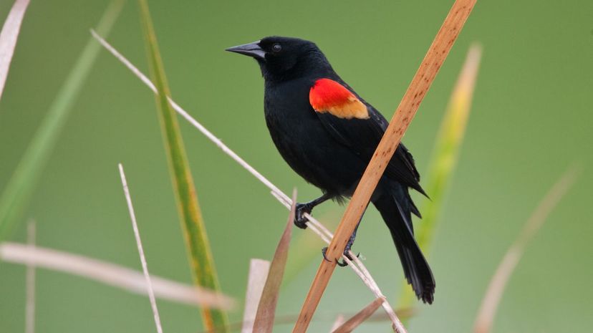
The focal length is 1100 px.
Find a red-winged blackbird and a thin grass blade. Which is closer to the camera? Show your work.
Red-winged blackbird: pixel (336, 142), depth ≈ 81.3 cm
Thin grass blade: pixel (445, 156), depth ≈ 67.0 cm
Compare the depths: 67.0 < 81.3
Closer to the camera: thin grass blade
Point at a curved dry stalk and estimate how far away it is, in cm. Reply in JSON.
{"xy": [254, 172], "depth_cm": 66.3}
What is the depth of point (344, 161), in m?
0.812
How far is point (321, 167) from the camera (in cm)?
80.9
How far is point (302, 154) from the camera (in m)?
0.806
